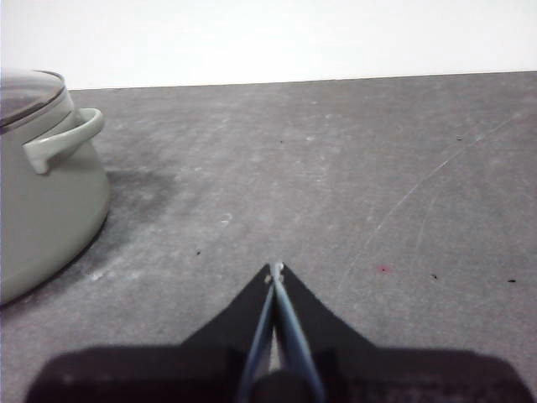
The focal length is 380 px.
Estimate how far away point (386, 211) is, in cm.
36.2
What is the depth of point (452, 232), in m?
0.326
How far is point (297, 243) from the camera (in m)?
0.337
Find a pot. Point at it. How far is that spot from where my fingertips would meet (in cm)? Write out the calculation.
Where the fingertips would meet: at (274, 273), depth ≈ 13.4 cm
Pot: at (54, 195), depth ≈ 29.4 cm
Ahead = object depth − fingertip depth = 29.4 − 13.4 = 16.0 cm
Right of the fingertips ≈ -17.0 cm
Down from the fingertips ≈ -3.0 cm
Distance = √(ahead² + right² + down²) = √(16.0² + (-17.0)² + (-3.0)²) = 23.5 cm
